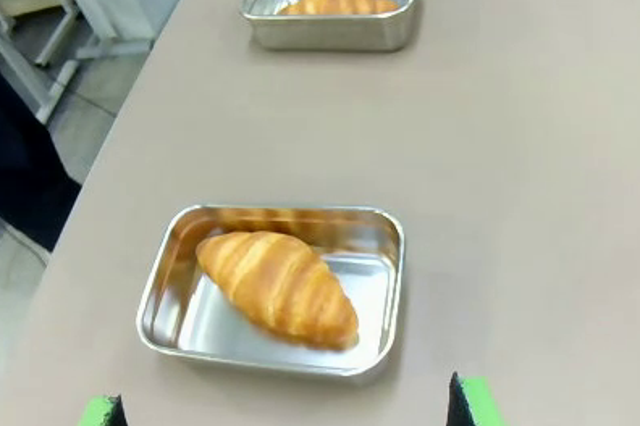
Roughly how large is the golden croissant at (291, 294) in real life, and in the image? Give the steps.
Actual size ≈ 12.4 cm
Edges: (230, 233), (344, 347)
Size in pixels = sqrt((344 - 230)^2 + (347 - 233)^2) = 161 px
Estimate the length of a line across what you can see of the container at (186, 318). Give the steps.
Actual size ≈ 12.1 cm
Edges: (261, 368), (281, 209)
Size in pixels = sqrt((281 - 261)^2 + (368 - 209)^2) = 160 px
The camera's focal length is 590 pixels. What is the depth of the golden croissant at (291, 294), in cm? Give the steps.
Depth = focal length * actual size / size in pixels = 590 * 12.4 / 161 = 45.4 cm
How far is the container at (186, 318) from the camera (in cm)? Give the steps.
Depth = focal length * actual size / size in pixels = 590 * 12.1 / 160 = 44.6 cm
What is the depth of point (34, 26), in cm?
249.2
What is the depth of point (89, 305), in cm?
50.1
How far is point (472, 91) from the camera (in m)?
0.528
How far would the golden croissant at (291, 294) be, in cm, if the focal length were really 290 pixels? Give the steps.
Depth = focal length * actual size / size in pixels = 290 * 12.4 / 161 = 22.3 cm
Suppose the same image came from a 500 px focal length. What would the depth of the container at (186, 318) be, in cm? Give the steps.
Depth = focal length * actual size / size in pixels = 500 * 12.1 / 160 = 37.8 cm
